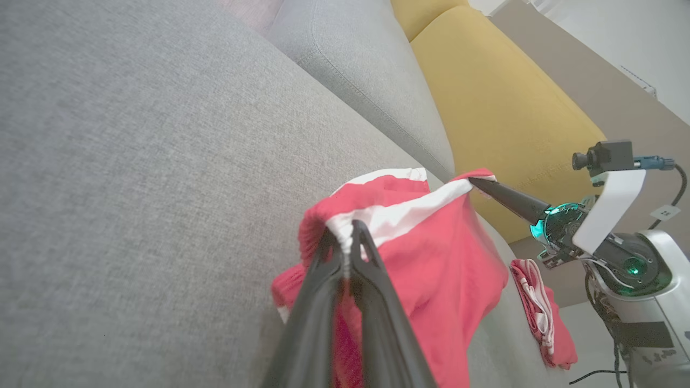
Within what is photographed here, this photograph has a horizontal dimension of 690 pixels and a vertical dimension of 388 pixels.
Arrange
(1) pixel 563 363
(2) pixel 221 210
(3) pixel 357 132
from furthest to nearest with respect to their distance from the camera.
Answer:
1. (1) pixel 563 363
2. (3) pixel 357 132
3. (2) pixel 221 210

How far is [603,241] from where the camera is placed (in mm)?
220

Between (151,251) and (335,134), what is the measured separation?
0.631ft

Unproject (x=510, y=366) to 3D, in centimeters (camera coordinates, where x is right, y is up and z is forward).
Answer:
(19.4, -18.9, 29.9)

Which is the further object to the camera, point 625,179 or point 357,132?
point 357,132

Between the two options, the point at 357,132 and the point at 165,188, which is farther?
the point at 357,132

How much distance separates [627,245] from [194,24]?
15.99 inches

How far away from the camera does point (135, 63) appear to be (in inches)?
5.83

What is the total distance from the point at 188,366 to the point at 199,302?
25 millimetres

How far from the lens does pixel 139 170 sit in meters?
0.123

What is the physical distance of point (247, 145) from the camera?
0.576 feet

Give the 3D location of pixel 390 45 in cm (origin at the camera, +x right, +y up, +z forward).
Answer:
(13.8, 48.9, 79.5)

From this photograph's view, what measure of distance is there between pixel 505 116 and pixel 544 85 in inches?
5.56

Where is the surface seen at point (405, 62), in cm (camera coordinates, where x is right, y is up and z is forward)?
(19.4, 46.2, 84.1)

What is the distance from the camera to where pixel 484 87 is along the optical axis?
90.1cm

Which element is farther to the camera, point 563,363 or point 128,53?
point 563,363

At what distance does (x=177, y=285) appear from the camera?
11.3 centimetres

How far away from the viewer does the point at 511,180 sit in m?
0.698

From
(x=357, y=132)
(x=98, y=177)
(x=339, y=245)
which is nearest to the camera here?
(x=339, y=245)

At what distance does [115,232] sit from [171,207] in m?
0.025

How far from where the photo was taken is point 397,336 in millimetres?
59

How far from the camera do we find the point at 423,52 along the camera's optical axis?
4.257 feet

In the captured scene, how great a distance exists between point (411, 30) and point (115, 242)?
5.859ft
